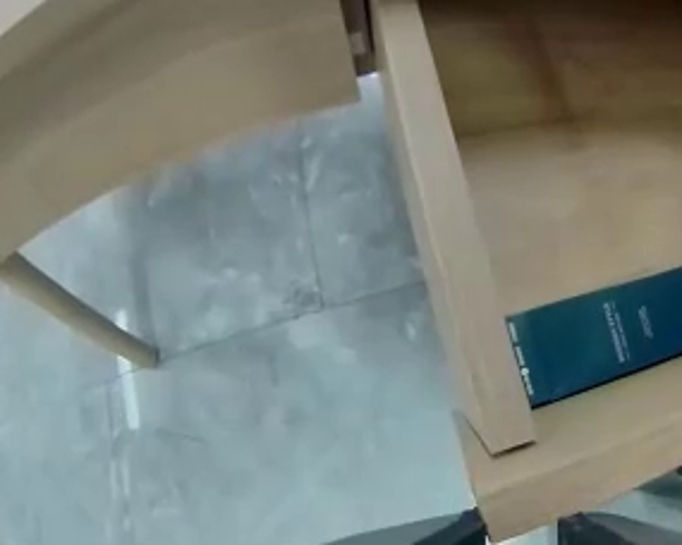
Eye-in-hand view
> For my depth test, please say which of point (x=214, y=199) and point (x=372, y=292) is the farther object.
I'd go with point (x=214, y=199).
> At what distance from the camera does point (x=376, y=299) appear?
50.8 cm.
> Please report the distance between the lens and the grey stone floor seen at (x=211, y=369).
About 54.2 cm.
> Relative to the camera, is point (x=233, y=395) farther off than point (x=324, y=166)? True or false?
false
> Where along the depth axis is point (x=242, y=319), counting from the camera?
I'd say 55.7 cm.
> In the actual world, point (x=372, y=292) is how far from the grey stone floor seen at (x=211, y=369)?
~25.3 cm
> Estimate the distance from the camera to point (x=388, y=225).
Roughly 54.9 cm.
> If I drew a straight line from point (x=376, y=299) to point (x=324, y=166), how long would it be?
Straight line: 25.0 cm.
